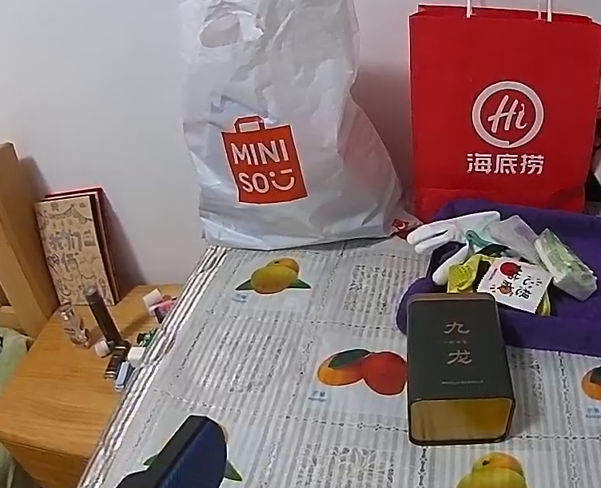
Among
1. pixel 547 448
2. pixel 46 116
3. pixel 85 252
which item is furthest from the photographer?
pixel 85 252

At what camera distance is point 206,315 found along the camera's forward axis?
545 millimetres

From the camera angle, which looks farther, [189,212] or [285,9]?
[189,212]

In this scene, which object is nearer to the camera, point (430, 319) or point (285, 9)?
point (430, 319)

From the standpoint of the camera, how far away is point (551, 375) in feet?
1.294

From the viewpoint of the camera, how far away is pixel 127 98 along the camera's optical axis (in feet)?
2.462

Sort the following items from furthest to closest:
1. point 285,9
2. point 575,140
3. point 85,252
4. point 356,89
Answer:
point 85,252
point 356,89
point 575,140
point 285,9

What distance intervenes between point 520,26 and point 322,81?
22.9 cm

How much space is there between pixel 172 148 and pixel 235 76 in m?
0.330

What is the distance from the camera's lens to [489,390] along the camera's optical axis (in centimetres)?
32.5

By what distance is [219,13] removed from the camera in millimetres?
455

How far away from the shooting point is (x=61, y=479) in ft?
2.268

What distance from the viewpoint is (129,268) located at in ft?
3.085

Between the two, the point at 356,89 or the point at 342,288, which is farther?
the point at 356,89

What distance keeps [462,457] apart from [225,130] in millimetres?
406

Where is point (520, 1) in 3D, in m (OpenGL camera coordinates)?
(0.272, 0.333, -0.552)

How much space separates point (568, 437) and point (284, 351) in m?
0.280

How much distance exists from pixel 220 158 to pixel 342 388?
296 mm

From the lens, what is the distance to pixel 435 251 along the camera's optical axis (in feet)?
1.710

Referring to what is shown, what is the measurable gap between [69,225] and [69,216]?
1.7cm

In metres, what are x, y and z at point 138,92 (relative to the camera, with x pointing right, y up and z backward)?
(-0.271, 0.242, -0.741)

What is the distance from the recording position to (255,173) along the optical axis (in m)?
0.548

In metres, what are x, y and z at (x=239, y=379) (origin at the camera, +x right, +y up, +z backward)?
(-0.062, -0.128, -0.461)
